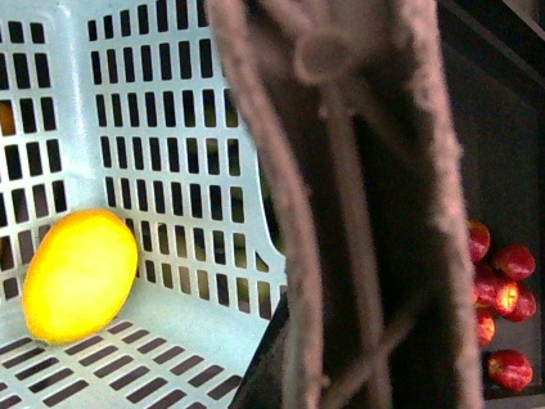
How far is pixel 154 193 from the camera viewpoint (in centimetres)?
31.3

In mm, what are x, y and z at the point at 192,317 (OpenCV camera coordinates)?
(-50, 70, 318)

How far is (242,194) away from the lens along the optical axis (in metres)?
0.278

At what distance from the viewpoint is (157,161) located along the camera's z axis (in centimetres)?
30.5

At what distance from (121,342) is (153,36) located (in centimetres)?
17.7

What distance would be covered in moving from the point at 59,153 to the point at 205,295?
0.127 m

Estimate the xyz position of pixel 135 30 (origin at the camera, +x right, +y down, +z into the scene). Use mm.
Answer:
(-77, -98, 285)

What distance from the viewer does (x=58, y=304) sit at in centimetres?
28.7

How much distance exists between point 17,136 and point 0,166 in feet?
0.066

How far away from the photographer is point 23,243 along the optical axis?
309 millimetres

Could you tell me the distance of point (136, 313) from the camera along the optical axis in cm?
32.9

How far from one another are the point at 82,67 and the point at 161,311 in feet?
0.527

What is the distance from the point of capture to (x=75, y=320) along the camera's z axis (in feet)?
0.961

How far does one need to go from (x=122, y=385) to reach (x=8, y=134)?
158 millimetres

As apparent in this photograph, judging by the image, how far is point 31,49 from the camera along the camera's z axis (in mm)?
298

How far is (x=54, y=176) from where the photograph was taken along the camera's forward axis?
317 mm

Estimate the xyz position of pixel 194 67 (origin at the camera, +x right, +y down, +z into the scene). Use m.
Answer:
(-0.041, -0.072, 0.270)

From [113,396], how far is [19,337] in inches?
3.53
